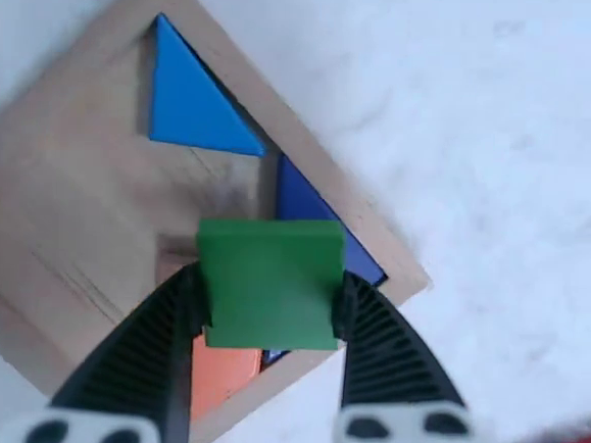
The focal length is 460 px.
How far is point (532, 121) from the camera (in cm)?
13.8
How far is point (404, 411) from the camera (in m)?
0.077
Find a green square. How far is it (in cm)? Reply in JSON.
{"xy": [272, 272], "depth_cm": 12.1}
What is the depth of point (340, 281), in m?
0.122
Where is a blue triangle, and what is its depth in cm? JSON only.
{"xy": [193, 113], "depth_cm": 12.6}
